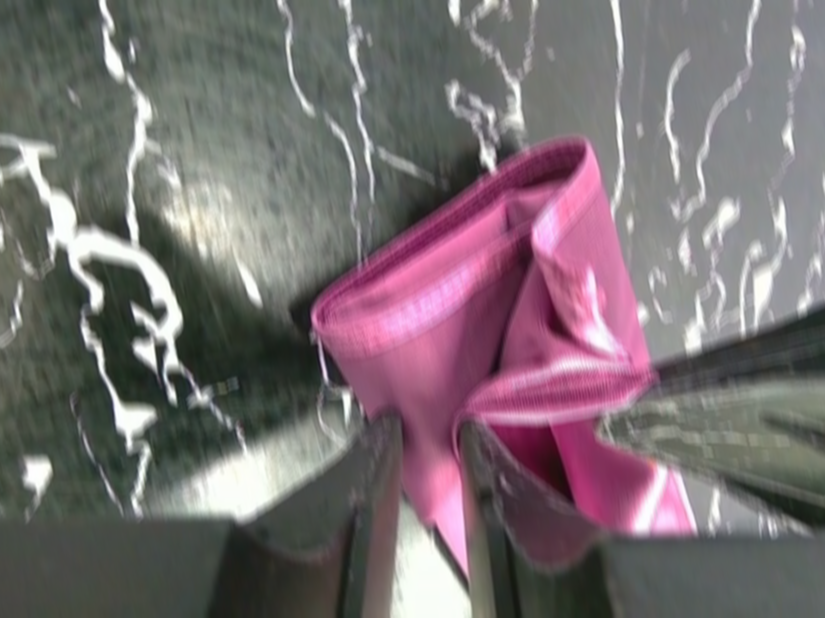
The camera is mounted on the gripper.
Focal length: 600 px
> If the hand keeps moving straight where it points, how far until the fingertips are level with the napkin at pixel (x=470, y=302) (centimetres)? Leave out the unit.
1.9
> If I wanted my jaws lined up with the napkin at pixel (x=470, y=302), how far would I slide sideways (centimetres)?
right 0.9
